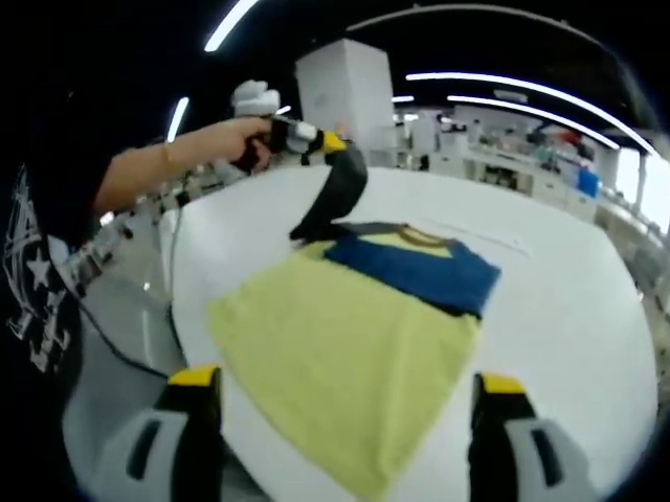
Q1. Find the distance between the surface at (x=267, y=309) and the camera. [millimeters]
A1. 319 mm

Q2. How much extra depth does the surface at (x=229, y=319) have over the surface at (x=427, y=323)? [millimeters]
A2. 44 mm

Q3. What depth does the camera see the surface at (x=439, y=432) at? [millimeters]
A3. 150 mm

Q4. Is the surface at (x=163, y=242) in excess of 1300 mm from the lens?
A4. no

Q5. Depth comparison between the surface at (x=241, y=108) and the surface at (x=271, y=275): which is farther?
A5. the surface at (x=271, y=275)

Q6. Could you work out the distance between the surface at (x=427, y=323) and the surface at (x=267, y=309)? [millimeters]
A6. 231 mm

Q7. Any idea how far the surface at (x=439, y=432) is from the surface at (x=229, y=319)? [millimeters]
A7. 319 mm

